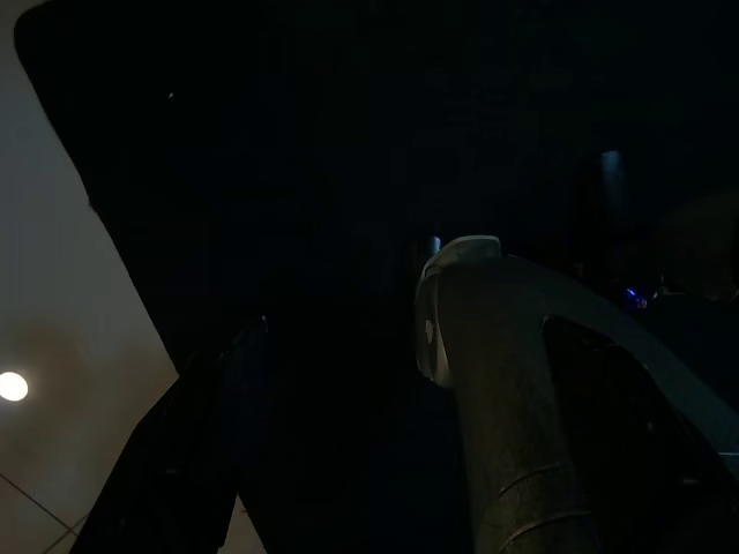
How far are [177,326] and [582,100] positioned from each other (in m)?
0.615

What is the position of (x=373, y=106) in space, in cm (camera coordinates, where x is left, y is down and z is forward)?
(-0.4, -21.8, 58.4)

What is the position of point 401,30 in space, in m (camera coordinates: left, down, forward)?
(-0.038, -0.304, 0.564)

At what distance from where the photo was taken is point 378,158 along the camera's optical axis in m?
0.600

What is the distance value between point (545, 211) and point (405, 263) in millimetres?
199

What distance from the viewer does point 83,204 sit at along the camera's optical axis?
23.60 inches

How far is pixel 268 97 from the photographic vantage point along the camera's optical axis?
576 mm

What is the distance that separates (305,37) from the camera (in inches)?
22.15

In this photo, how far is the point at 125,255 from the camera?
0.616 meters

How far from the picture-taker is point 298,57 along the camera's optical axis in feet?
1.861

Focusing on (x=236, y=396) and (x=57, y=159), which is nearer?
(x=236, y=396)

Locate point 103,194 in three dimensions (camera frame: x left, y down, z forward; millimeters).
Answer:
(347, -110, 599)

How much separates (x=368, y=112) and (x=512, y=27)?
0.202m

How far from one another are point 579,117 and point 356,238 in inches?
12.88

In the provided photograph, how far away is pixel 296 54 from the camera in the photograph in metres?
0.566

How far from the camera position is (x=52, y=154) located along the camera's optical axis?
1.921 feet

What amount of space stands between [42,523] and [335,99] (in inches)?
30.88

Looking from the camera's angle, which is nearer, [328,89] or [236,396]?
[236,396]

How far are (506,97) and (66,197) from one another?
58.0 centimetres

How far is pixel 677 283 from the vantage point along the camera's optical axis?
49.5 cm
